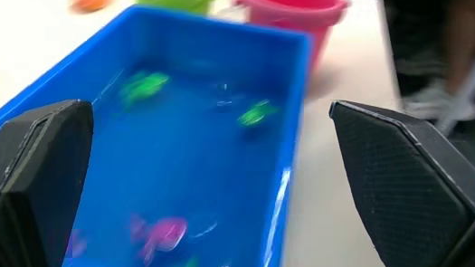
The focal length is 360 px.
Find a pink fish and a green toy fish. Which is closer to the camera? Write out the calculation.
Pink fish: pixel (163, 236), depth: about 22.1 cm
Green toy fish: pixel (143, 87), depth: about 35.9 cm
Compare the depths: 22.1 < 35.9
Closer: pink fish
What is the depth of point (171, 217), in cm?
23.2
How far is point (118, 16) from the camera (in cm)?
34.4
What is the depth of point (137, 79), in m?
0.373
